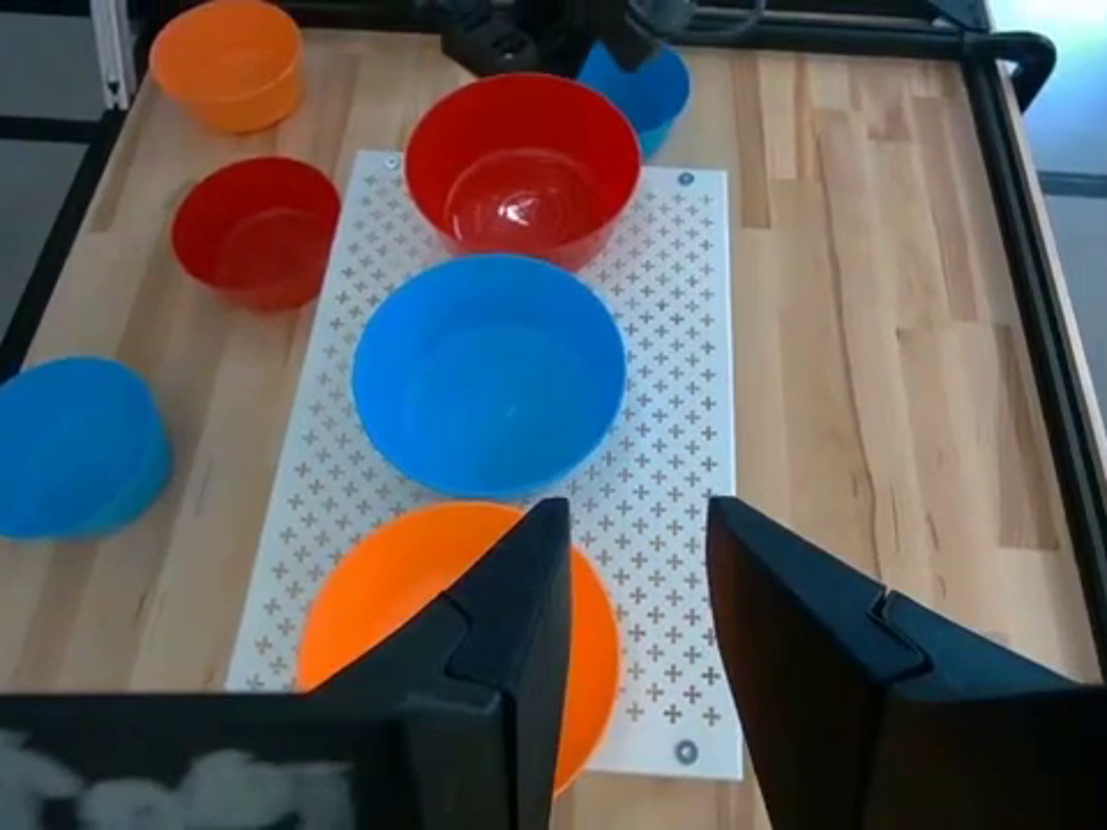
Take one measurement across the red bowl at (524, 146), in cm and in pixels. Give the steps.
Physical size ≈ 12.1 cm
Edges: (406, 150), (635, 182)
Size in pixels = √((635 - 406)² + (182 - 150)²) = 231 px
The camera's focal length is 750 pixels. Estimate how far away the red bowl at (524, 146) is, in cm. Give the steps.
Depth = focal length · physical size / size in pixels = 750 · 12.1 / 231 = 39.3 cm
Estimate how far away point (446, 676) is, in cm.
5.9
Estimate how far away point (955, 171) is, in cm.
61.8
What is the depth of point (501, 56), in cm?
45.1
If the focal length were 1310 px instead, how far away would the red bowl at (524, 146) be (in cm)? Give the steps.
Depth = focal length · physical size / size in pixels = 1310 · 12.1 / 231 = 68.6 cm
